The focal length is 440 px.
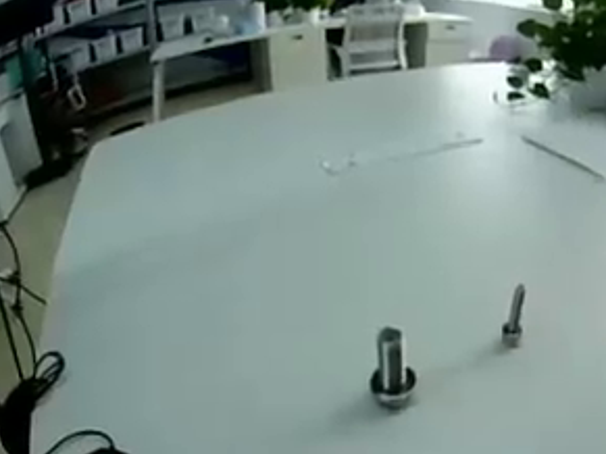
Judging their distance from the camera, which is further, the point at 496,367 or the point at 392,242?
the point at 392,242

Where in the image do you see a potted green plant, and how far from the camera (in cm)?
(600, 26), 74.0 cm

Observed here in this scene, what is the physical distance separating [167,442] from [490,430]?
257 mm

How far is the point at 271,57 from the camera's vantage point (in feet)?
9.942

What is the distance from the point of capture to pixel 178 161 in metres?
0.865

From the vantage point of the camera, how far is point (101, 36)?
390.1 centimetres

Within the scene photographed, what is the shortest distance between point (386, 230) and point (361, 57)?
246.7cm

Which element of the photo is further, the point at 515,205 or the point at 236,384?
the point at 515,205

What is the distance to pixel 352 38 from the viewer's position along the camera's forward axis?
2.613 metres

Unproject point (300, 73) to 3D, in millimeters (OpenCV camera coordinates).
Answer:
(-60, -1123, 3107)

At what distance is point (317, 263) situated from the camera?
1.619ft

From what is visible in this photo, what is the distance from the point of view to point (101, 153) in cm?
104.5

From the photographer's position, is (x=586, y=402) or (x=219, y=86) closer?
(x=586, y=402)

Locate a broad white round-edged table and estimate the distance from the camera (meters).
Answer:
(257,228), 0.584 meters

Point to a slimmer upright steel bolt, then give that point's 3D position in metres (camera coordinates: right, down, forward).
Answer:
(513,317), at (0.183, 0.079, 0.346)

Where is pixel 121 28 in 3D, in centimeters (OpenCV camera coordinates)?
(-198.2, -204.2, 392.9)

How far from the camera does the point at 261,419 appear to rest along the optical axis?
323 millimetres

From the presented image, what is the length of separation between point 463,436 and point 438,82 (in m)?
1.155

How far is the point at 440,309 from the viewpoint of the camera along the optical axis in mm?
401

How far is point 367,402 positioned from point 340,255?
21.0cm
